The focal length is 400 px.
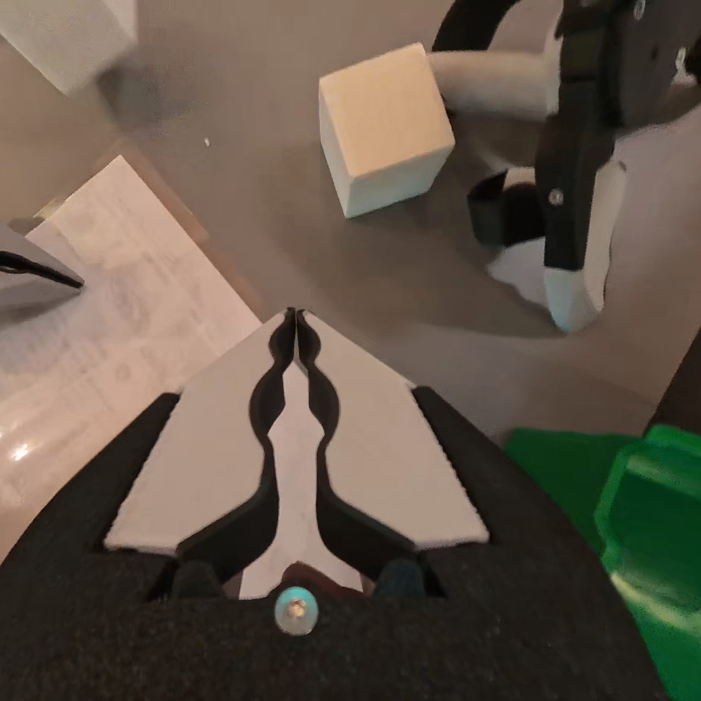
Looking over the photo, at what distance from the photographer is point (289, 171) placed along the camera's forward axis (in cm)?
22.7

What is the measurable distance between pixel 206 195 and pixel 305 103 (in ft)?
0.26

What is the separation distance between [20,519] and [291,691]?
0.24 metres

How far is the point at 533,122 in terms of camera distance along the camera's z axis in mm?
236

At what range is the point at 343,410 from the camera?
91 millimetres

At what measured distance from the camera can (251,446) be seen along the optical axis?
0.08m

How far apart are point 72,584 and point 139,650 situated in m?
0.02

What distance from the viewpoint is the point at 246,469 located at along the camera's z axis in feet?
0.24

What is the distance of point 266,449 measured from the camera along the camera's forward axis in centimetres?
7.9

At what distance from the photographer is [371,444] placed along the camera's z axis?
83 mm

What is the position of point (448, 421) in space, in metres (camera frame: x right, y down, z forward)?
(0.020, 0.015, 0.091)

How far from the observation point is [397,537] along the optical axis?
0.216 ft

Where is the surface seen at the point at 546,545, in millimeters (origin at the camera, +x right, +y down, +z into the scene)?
(30, 31, 68)

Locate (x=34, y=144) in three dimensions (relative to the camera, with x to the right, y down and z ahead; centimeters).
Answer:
(-19.2, -12.4, 21.8)

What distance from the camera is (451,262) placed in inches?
9.05

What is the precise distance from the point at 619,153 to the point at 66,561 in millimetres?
295

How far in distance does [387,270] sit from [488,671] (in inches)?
7.75
